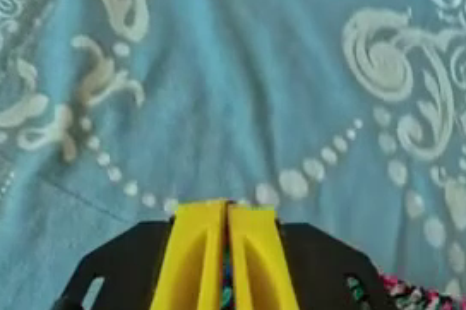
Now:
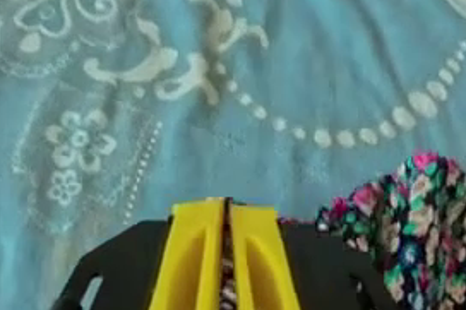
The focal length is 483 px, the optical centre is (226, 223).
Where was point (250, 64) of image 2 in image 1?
[118, 121]
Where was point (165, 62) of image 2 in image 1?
[33, 109]
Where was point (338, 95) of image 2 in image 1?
[201, 164]
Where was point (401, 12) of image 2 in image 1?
[297, 81]
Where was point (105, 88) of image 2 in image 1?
out of view
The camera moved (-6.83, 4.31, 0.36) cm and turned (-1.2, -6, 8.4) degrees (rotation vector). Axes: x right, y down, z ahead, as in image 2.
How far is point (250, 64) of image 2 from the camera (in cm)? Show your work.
Same point in image 1: (118, 121)
Lens distortion: too large to triangulate
Depth ≈ 32.8 cm
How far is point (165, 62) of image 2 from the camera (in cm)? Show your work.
Same point in image 1: (33, 109)
Lens distortion: too large to triangulate
Depth ≈ 31.8 cm
